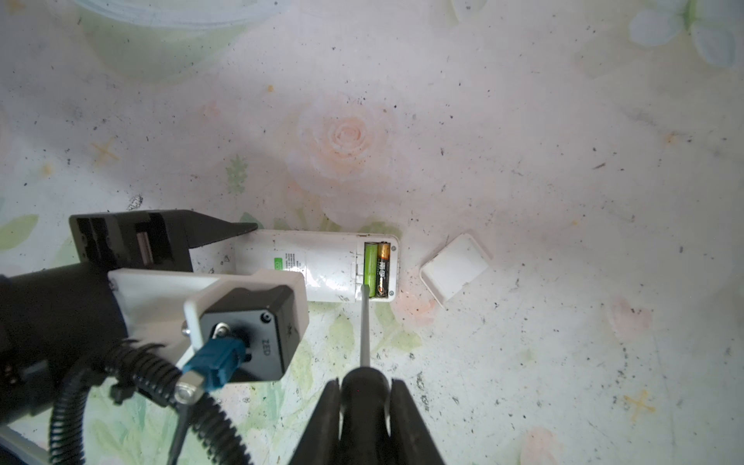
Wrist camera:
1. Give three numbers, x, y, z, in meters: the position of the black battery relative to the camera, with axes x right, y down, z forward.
[0.015, 0.018, 0.214]
